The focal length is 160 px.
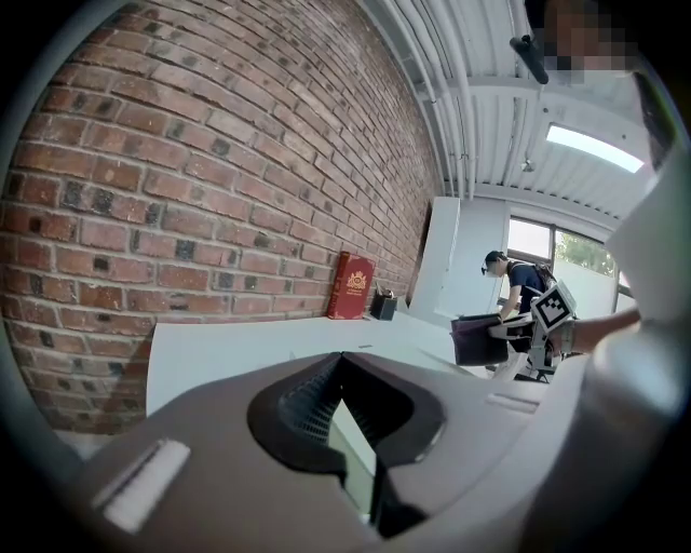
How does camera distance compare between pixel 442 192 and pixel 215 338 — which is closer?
pixel 215 338

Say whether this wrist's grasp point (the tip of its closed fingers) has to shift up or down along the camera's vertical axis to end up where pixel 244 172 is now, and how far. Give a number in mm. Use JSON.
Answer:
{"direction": "up", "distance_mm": 295}

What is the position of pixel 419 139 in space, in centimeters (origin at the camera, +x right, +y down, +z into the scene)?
(67.6, -117.3, 110.6)

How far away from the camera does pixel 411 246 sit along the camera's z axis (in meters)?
1.413

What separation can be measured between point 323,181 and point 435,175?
78.05 inches

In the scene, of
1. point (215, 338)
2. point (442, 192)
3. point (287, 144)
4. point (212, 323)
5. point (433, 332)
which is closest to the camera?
point (215, 338)

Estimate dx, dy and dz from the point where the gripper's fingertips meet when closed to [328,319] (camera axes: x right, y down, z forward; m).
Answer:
(-0.062, 0.130, 0.528)

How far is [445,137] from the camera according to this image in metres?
1.263

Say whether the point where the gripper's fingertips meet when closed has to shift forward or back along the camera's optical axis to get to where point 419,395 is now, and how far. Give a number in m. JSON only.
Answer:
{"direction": "back", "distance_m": 0.062}

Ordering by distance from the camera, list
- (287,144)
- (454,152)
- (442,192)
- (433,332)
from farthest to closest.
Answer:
(442,192) → (454,152) → (433,332) → (287,144)

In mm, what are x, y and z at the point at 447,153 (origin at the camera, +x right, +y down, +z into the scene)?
(1251, -1425, 1472)

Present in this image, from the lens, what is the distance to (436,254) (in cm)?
147.9

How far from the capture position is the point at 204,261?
302 millimetres

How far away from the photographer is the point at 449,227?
1.424m

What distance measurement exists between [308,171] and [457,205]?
5.380ft

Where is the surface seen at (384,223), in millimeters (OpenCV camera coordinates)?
(247, -294, 901)

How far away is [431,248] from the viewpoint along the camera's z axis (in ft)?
4.975

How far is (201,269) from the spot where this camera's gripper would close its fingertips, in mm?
380

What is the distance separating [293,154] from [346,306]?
0.570 m

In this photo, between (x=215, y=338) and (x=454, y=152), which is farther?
(x=454, y=152)

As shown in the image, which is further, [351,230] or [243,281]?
[351,230]

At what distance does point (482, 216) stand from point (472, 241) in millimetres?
500

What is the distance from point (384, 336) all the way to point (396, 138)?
3.667ft

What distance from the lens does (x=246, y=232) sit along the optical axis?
364mm

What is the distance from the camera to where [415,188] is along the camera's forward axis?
1.196 m

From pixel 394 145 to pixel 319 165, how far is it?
666mm

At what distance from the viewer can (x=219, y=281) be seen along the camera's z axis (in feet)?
1.107
